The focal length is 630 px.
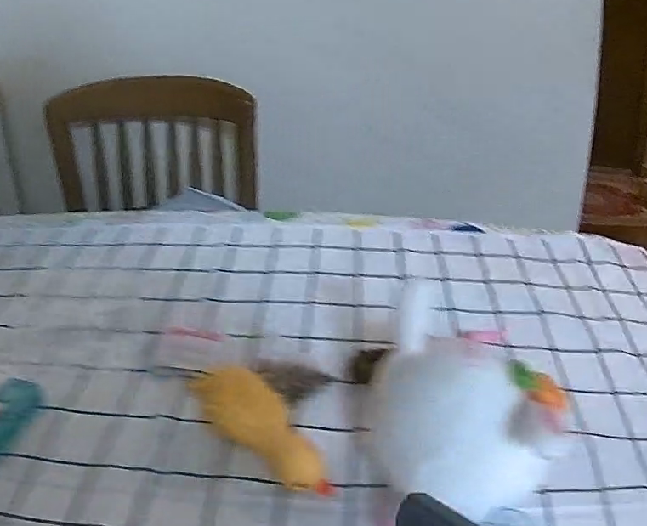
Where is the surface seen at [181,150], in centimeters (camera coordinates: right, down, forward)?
(-27.8, -23.0, 124.4)

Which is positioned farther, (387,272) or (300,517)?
(387,272)

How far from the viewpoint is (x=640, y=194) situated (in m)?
2.706

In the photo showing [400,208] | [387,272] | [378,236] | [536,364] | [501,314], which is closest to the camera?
[536,364]

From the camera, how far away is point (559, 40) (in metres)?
1.221

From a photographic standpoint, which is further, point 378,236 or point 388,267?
point 378,236

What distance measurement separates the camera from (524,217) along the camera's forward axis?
55.56 inches

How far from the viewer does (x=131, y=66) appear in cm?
122.6

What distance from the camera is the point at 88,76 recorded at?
1.227 m

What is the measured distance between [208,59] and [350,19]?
29.6 centimetres

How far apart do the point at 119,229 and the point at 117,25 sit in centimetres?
74.5

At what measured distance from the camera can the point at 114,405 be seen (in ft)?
1.300

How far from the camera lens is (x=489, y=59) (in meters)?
1.243

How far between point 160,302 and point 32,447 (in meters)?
0.181

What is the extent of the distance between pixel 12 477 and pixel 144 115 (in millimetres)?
967

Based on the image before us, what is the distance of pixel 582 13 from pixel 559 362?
1.030 m

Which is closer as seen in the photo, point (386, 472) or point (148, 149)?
point (386, 472)

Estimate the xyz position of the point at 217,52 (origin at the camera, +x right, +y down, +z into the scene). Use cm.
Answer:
(-19.9, -43.0, 122.2)

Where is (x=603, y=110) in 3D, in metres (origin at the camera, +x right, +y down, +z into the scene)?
(1.373, -0.763, 2.809)

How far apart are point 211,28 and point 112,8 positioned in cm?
20.5

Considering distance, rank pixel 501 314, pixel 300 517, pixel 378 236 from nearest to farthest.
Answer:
pixel 300 517
pixel 501 314
pixel 378 236

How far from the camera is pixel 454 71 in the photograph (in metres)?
1.256

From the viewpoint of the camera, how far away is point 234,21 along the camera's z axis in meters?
1.195
